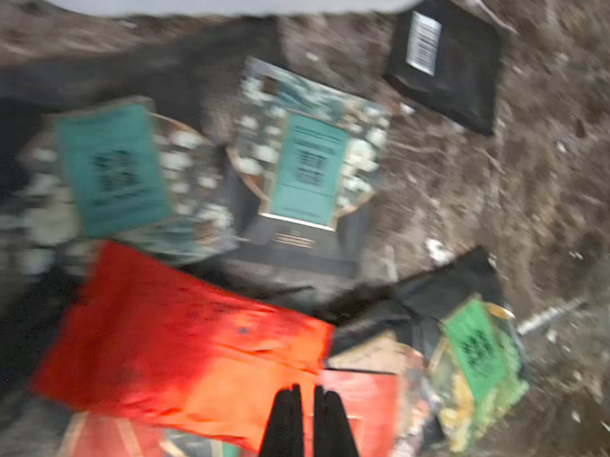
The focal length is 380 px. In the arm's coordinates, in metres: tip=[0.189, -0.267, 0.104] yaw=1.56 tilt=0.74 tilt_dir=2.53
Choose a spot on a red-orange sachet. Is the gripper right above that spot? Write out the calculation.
Red-orange sachet: at (187, 338)
Spot straight below the gripper: (244, 345)
Gap right in the image ≈ -0.023 m
Gap up in the image ≈ 0.005 m
Image right, in the arm's axes = (cos(yaw), sin(yaw)) = (cos(1.56), sin(1.56)) = (0.011, 1.000)
Image up, in the arm's axes = (-sin(yaw), cos(yaw)) = (-1.000, 0.011)
Move = gap right * image right + gap up * image up = -0.023 * (0.011, 1.000) + 0.005 * (-1.000, 0.011) = (-0.005, -0.023) m
New position = tip + move = (0.189, -0.267) + (-0.005, -0.023) = (0.184, -0.290) m
Length of the move = sqrt((-0.005)^2 + (-0.023)^2) = 0.024 m
Lined up (within 0.02 m)? 0.024 >= 0.02, so no
